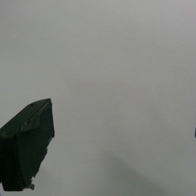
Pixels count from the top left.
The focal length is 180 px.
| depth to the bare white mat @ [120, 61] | 8.4 inches |
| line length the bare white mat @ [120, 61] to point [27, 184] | 6.8 inches |
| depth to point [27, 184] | 2.8 inches |
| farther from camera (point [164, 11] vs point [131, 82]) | point [164, 11] |
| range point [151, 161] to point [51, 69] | 5.4 inches |
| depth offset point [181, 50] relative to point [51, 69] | 1.6 inches |
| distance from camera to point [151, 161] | 5.7 inches |
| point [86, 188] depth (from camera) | 5.1 inches |
